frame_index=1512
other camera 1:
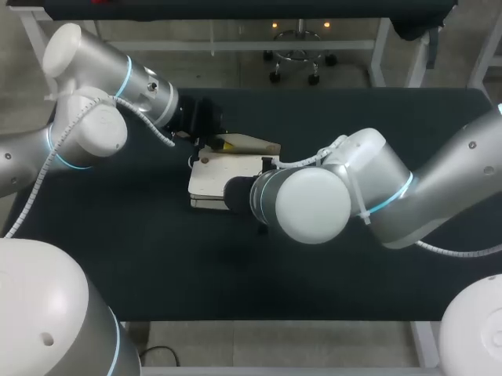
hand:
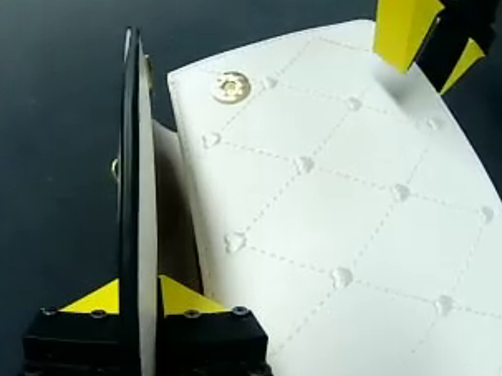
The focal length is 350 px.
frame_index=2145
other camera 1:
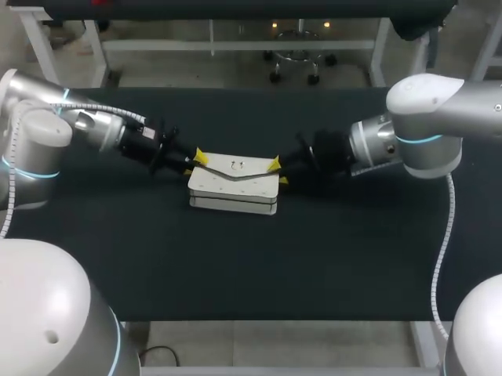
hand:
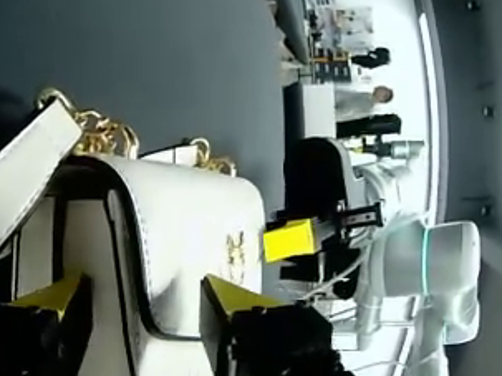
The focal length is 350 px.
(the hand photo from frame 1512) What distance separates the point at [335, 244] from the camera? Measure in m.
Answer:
0.126
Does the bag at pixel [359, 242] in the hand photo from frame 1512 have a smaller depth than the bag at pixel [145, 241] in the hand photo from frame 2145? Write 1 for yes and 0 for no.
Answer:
0
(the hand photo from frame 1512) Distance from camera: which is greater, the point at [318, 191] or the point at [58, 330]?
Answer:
point at [318, 191]
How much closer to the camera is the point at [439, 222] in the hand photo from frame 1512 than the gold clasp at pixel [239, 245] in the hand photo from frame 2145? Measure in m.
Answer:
0.072
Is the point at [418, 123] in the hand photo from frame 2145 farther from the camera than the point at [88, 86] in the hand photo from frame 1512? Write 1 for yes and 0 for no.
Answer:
1
